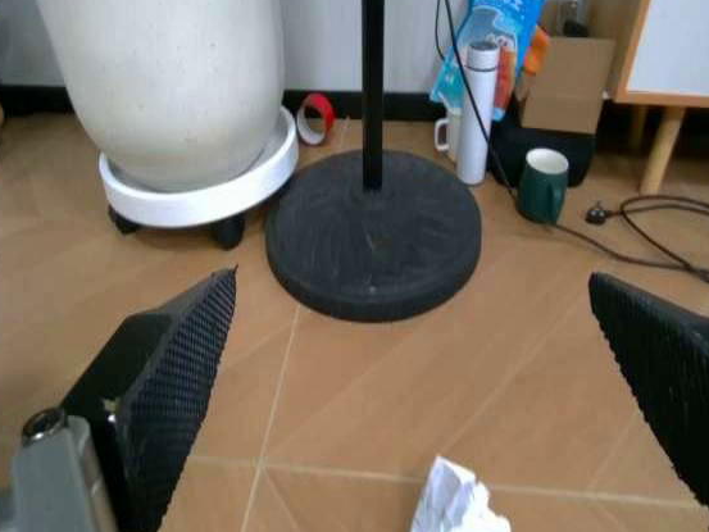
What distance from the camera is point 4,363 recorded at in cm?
65.2

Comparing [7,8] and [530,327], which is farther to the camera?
[7,8]

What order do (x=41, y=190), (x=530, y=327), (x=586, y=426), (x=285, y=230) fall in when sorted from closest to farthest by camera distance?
1. (x=586, y=426)
2. (x=530, y=327)
3. (x=285, y=230)
4. (x=41, y=190)

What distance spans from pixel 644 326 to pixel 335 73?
1130 millimetres

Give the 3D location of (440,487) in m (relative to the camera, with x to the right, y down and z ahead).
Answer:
(0.093, 0.180, 0.441)

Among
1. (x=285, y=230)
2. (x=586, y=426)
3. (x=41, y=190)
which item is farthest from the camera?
(x=41, y=190)

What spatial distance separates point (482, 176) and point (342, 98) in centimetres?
44.7

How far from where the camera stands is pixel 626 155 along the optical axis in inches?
38.61

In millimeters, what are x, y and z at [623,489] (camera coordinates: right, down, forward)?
(325, 202, 480)

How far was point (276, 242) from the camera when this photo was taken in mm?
755

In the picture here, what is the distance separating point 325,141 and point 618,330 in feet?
3.379

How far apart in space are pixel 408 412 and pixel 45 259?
0.738m

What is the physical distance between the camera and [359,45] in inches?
43.45

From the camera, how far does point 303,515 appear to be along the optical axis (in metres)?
0.480

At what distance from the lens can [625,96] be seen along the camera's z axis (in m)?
0.769

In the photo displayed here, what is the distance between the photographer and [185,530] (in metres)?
0.477

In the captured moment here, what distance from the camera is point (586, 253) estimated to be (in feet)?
2.500

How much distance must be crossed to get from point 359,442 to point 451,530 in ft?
0.552

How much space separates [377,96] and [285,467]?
46.8 cm

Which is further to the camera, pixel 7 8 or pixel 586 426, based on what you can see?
pixel 7 8

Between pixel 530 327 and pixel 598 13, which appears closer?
pixel 530 327

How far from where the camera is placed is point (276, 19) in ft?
2.487

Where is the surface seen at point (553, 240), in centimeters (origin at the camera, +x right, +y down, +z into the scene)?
(38.7, -3.8, 78.9)
